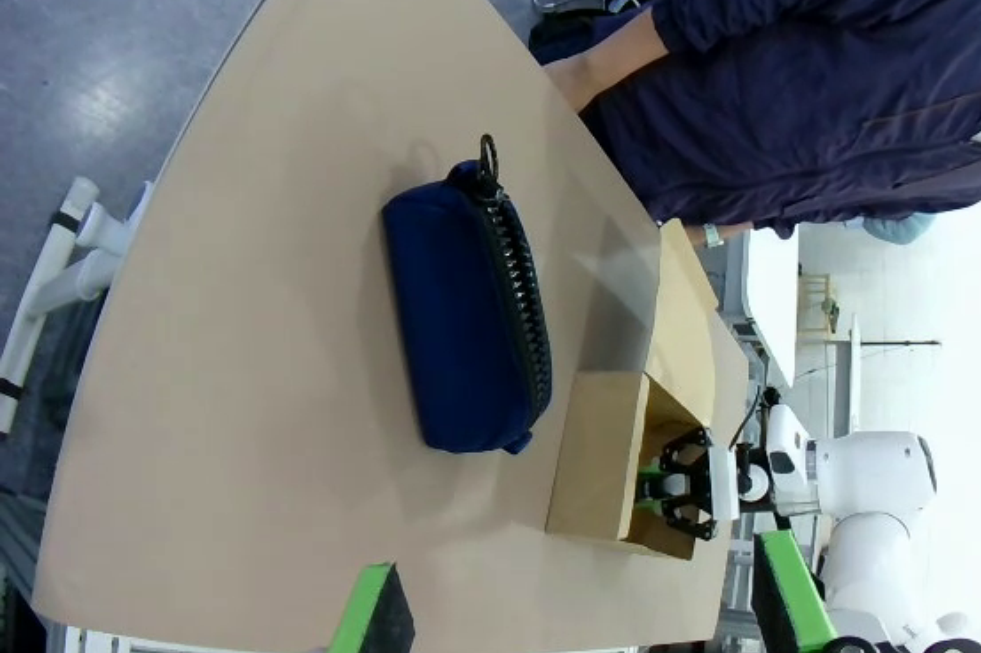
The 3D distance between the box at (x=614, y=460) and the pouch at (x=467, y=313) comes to 10 in.
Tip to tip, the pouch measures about 8 in.
